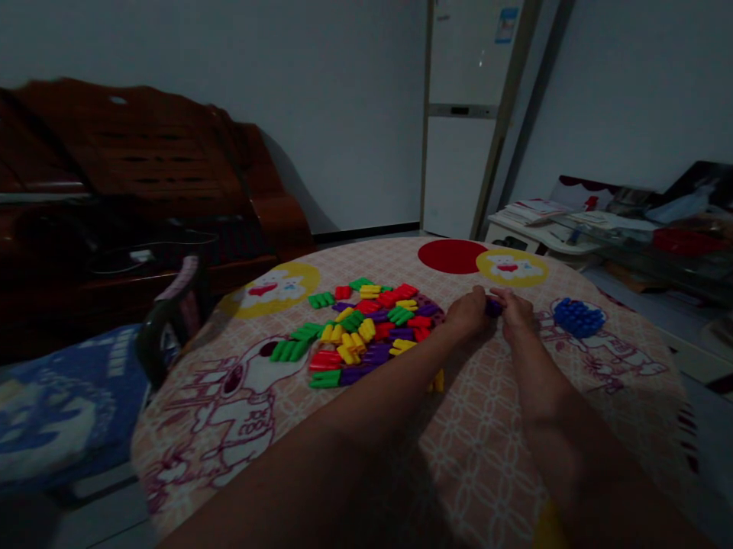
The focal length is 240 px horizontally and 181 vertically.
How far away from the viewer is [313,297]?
544mm

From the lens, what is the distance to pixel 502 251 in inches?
25.86

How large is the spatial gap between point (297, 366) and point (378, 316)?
15.3 cm

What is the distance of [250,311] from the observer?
554mm

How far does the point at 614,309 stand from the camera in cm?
37.7

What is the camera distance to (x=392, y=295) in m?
0.50

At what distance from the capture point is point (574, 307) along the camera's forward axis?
0.37 metres

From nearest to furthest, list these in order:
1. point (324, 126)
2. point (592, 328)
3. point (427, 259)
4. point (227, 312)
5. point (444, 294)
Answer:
point (592, 328) → point (444, 294) → point (227, 312) → point (427, 259) → point (324, 126)

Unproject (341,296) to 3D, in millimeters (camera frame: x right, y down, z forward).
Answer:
(-50, 60, 540)

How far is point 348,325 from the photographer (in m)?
0.44

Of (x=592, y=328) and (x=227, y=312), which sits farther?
(x=227, y=312)

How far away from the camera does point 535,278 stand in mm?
519

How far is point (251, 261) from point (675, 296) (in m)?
1.84

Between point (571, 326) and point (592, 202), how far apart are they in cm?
110.9

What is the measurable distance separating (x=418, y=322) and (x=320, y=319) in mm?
187

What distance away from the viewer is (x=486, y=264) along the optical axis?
600 mm

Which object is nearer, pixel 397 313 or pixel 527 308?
pixel 527 308

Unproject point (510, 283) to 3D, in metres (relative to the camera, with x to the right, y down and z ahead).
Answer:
(0.345, 0.028, 0.521)

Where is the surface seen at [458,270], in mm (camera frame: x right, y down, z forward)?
(234, -16, 592)

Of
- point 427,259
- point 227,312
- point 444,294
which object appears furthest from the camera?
point 427,259

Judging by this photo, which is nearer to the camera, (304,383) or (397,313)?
(304,383)

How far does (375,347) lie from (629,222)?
118.9cm

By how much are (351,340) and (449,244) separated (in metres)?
0.49
